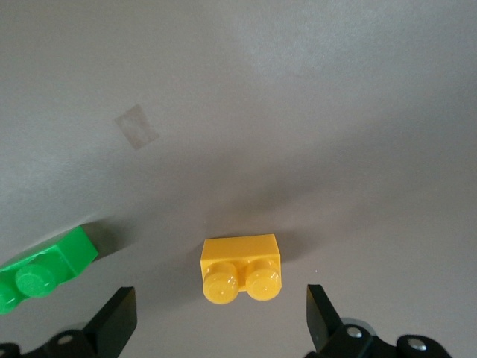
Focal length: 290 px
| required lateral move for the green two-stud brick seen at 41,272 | Left. |
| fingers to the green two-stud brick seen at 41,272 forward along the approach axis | 3 cm. |
